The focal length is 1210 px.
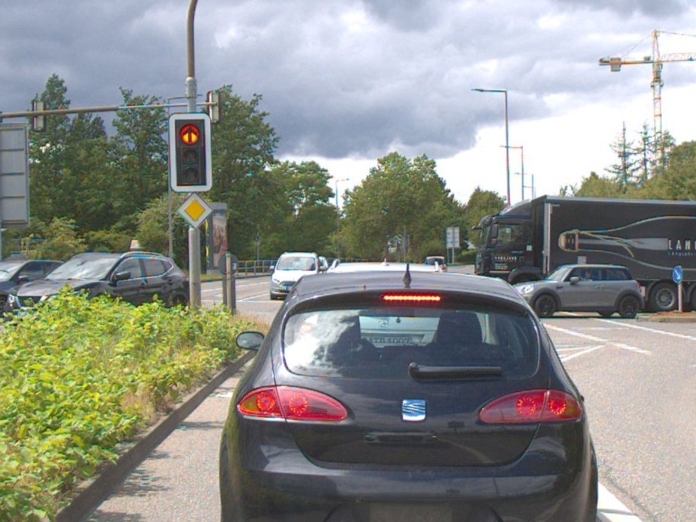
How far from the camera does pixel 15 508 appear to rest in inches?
222

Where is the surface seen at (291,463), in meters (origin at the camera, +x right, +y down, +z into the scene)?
(-0.24, 0.81, 5.06)

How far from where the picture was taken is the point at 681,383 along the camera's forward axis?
15510 mm

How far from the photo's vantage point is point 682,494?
8043 millimetres

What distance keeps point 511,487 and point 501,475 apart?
101mm

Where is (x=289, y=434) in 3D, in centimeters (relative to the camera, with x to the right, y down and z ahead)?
(-25, 70, 514)

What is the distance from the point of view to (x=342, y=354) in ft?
19.1

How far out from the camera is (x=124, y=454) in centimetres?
869

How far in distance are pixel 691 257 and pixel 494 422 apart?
1371 inches

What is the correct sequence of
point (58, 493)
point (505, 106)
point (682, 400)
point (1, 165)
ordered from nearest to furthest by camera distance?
point (58, 493) < point (682, 400) < point (1, 165) < point (505, 106)

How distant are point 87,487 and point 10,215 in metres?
36.7

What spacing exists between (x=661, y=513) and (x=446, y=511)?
9.32 feet

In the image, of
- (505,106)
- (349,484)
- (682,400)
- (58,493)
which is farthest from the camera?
(505,106)

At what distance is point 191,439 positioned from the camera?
10.2 meters

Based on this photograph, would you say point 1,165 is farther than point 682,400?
Yes

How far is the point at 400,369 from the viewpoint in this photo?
5505 mm

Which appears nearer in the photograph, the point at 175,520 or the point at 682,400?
the point at 175,520

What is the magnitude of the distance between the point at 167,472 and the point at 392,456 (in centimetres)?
405

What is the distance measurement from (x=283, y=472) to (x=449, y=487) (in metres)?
0.72

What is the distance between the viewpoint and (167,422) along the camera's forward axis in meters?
10.5

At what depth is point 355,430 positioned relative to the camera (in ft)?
16.6

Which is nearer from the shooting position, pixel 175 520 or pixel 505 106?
pixel 175 520

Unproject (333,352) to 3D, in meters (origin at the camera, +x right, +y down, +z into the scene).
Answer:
(-0.07, 0.41, 5.74)
